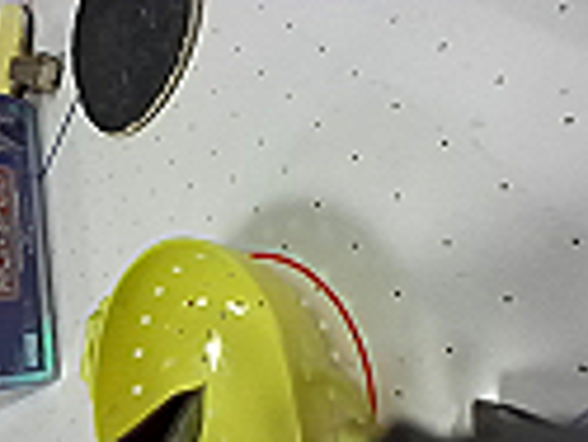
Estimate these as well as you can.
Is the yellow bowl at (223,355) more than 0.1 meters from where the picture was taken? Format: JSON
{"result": true}
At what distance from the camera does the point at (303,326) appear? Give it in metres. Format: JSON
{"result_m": 0.14}
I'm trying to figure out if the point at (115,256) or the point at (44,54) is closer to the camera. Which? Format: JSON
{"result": "point at (115,256)"}
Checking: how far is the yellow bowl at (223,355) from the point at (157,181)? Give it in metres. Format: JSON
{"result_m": 0.13}
